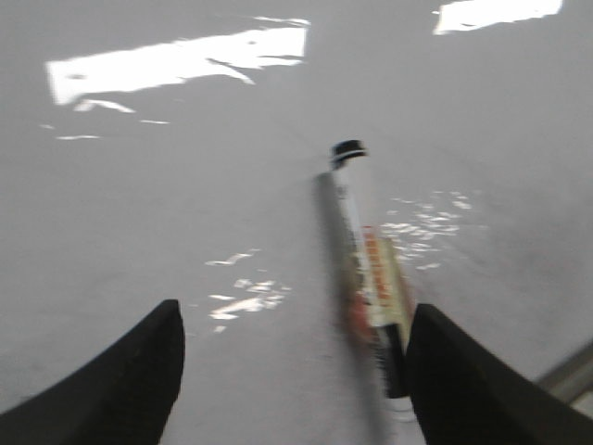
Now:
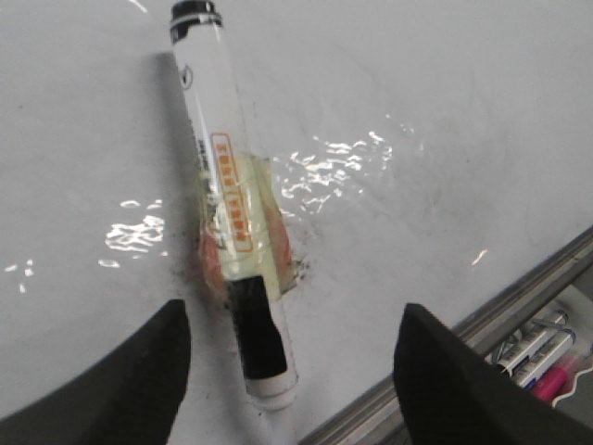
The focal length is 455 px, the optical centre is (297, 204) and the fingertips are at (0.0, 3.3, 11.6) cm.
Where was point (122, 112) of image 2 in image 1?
[300, 216]
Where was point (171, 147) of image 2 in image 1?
[329, 236]
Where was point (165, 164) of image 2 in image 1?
[325, 248]
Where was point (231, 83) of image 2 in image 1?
[373, 192]
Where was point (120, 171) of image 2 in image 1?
[298, 255]
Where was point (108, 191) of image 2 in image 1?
[291, 269]
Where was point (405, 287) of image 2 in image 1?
[506, 335]
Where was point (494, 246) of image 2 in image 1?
[584, 299]
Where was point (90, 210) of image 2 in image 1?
[280, 283]
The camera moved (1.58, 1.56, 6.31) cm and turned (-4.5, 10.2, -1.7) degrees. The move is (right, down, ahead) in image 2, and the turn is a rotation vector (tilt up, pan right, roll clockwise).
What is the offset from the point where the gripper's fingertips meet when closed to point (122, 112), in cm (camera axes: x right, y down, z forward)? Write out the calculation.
In image 1: (300, 216)
Lens distortion: small
With the camera's turn undone = (300, 216) rotated by (4.5, -10.2, 1.7) degrees = (218, 179)
Shift in x = 218 - 122 = 96 px
Pixels from centre = 218 - 297 = -79 px
Depth = (focal length * move right - pixels from centre * move ahead) / shift = (455 * 1.58 - (-79) * 6.31) / 96 = (718.9 - (-498.49)) / 96 = 1217.39 / 96 = 12.7 cm
Right of the camera = (x - centre x) * depth / focal length = (122 - 297) * 12.7 / 455 = -4.9 cm
Down from the camera = (y - centre y) * depth / focal length = (112 - 204) * 12.7 / 455 = -2.6 cm
From the fingertips = (right, down, depth) - fingertips = (-4.9, -2.6, 12.7) - (0.0, 3.3, 11.6) = (-4.9, -5.9, 1.1) cm
Would closing now pinch that exact spot? no
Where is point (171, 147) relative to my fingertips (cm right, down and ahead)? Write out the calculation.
In image 1: (329, 236)
Lens distortion: small
With the camera's turn undone = (329, 236) rotated by (4.5, -10.2, 1.7) degrees = (247, 200)
Shift in x = 247 - 171 = 76 px
Pixels from centre = 247 - 297 = -50 px
Depth = (focal length * move right - pixels from centre * move ahead) / shift = (455 * 1.58 - (-50) * 6.31) / 76 = (718.9 - (-315.5)) / 76 = 1034.4 / 76 = 13.6 cm
Right of the camera = (x - centre x) * depth / focal length = (171 - 297) * 13.6 / 455 = -3.8 cm
Down from the camera = (y - centre y) * depth / focal length = (147 - 204) * 13.6 / 455 = -1.7 cm
From the fingertips = (right, down, depth) - fingertips = (-3.8, -1.7, 13.6) - (0.0, 3.3, 11.6) = (-3.8, -5.0, 2.0) cm
Would closing now pinch that exact spot? no
